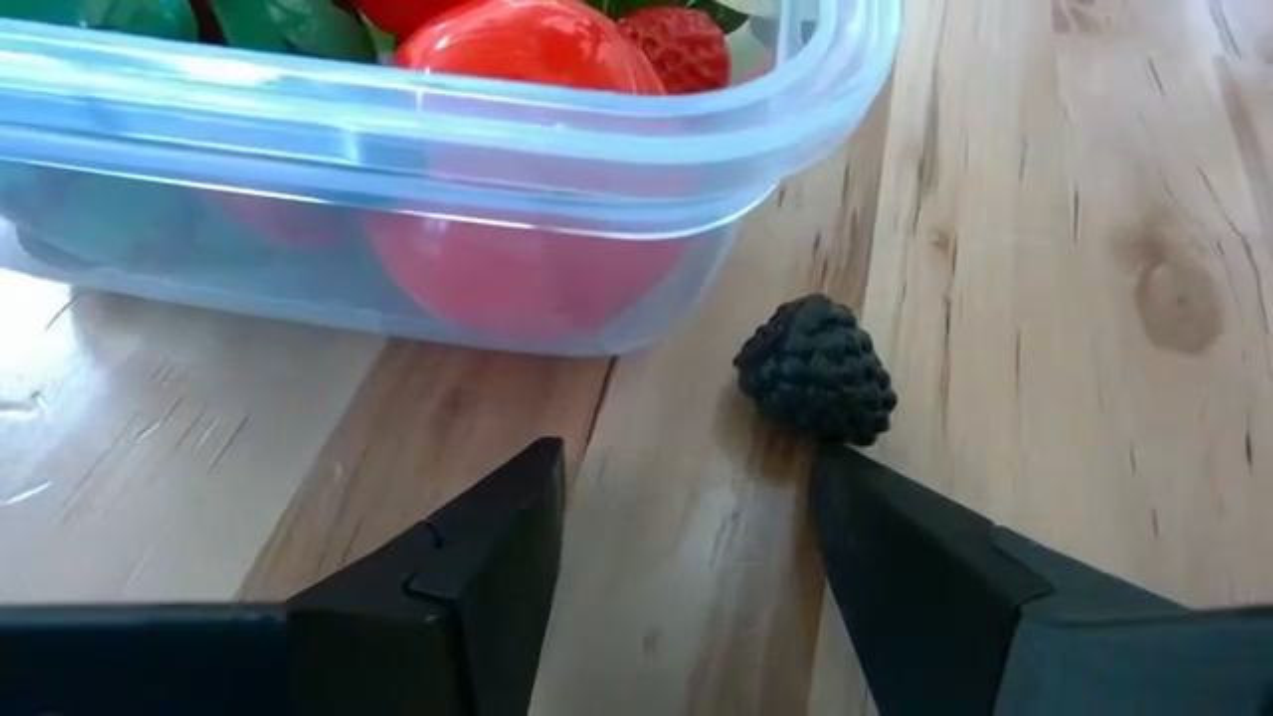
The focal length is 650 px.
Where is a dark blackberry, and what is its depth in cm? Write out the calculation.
Location: (816, 372)
Opposite edges: (766, 322), (879, 434)
Size in the image = sqrt((879 - 766)^2 + (434 - 322)^2) = 159 px
True size: about 2.6 cm
Distance = focal length * true size / size in the image = 650 * 2.6 / 159 = 10.6 cm
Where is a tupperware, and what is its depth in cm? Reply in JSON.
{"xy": [599, 189], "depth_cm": 7.3}
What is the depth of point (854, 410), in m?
0.103
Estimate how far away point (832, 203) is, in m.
0.139
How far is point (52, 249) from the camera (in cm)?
11.2
